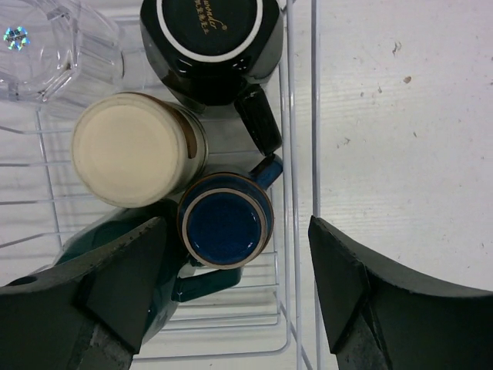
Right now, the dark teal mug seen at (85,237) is 9 centimetres from the gripper tips.
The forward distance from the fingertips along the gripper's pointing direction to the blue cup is 2 centimetres.
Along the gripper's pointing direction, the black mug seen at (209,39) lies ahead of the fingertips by 6 centimetres.
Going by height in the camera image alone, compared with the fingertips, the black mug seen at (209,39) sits higher.
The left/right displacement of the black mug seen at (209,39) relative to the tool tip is 1 centimetre left.
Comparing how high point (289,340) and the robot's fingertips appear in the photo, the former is lower.
